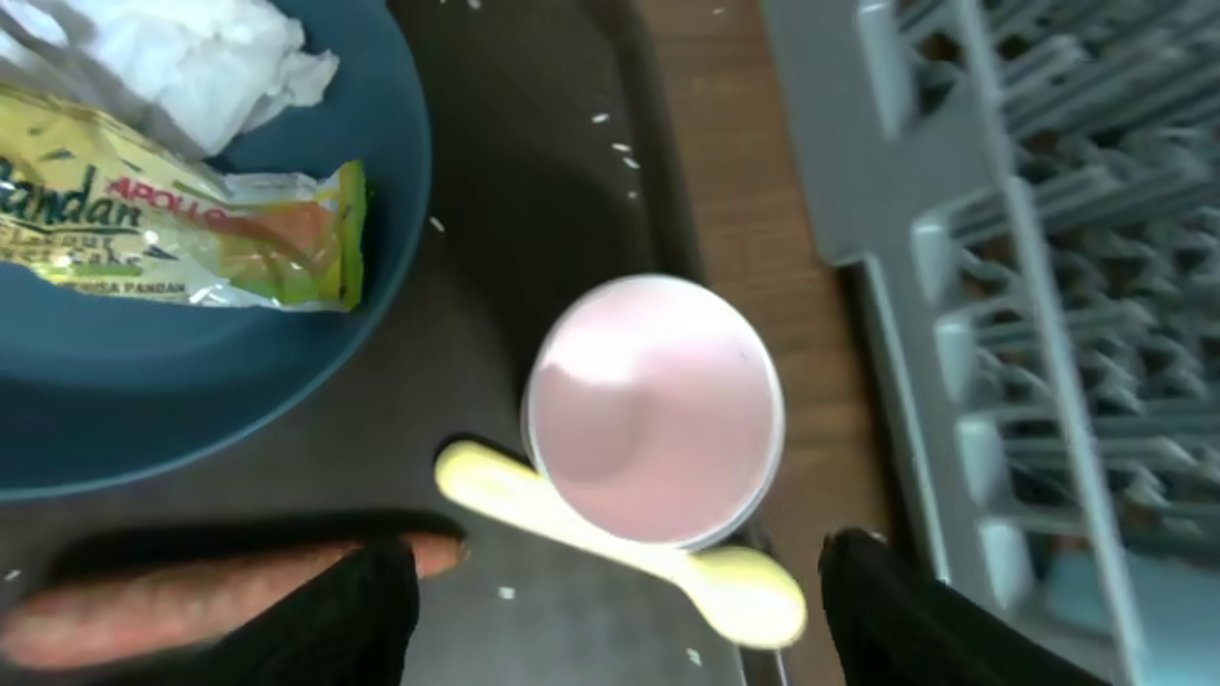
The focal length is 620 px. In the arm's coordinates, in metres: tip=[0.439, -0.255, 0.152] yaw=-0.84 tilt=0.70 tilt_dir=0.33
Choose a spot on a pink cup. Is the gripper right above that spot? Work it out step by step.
Pink cup: pixel (654, 399)
Spot straight below the gripper: (489, 499)
Offset right in the image ≈ 0.049 m
Offset up in the image ≈ 0.035 m
Image right, in the arm's axes = (cos(yaw), sin(yaw)) = (cos(-0.84), sin(-0.84)) = (0.667, -0.745)
Image up, in the arm's axes = (-sin(yaw), cos(yaw)) = (0.745, 0.667)
Move = offset right × image right + offset up × image up = 0.049 × (0.667, -0.745) + 0.035 × (0.745, 0.667) = (0.059, -0.013) m
Goal = tip + move = (0.439, -0.255) + (0.059, -0.013) = (0.498, -0.268) m
Distance to move = √(0.059² + (-0.013)²) = 0.060 m
Lined up (within 0.02 m)? 0.060 ≥ 0.02, so no
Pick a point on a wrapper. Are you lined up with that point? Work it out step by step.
Wrapper: pixel (128, 225)
Spot straight below the gripper: (489, 499)
Offset right in the image ≈ -0.116 m
Offset up in the image ≈ 0.084 m
Image right, in the arm's axes = (cos(yaw), sin(yaw)) = (cos(-0.84), sin(-0.84)) = (0.667, -0.745)
Image up, in the arm's axes = (-sin(yaw), cos(yaw)) = (0.745, 0.667)
Move = offset right × image right + offset up × image up = -0.116 × (0.667, -0.745) + 0.084 × (0.745, 0.667) = (-0.015, 0.142) m
Goal = tip + move = (0.439, -0.255) + (-0.015, 0.142) = (0.424, -0.113) m
Distance to move = √((-0.015)² + 0.142²) = 0.143 m
Lined up (within 0.02 m)? 0.143 ≥ 0.02, so no
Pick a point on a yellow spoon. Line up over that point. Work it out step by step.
Yellow spoon: pixel (744, 591)
Spot straight below the gripper: (489, 499)
Offset right in the image ≈ 0.098 m
Offset up in the image ≈ -0.036 m
Image right, in the arm's axes = (cos(yaw), sin(yaw)) = (cos(-0.84), sin(-0.84)) = (0.667, -0.745)
Image up, in the arm's axes = (-sin(yaw), cos(yaw)) = (0.745, 0.667)
Move = offset right × image right + offset up × image up = 0.098 × (0.667, -0.745) + (-0.036) × (0.745, 0.667) = (0.039, -0.097) m
Goal = tip + move = (0.439, -0.255) + (0.039, -0.097) = (0.478, -0.352) m
Distance to move = √(0.039² + (-0.097)²) = 0.105 m
Lined up before moving (within 0.02 m)? 0.105 ≥ 0.02, so no
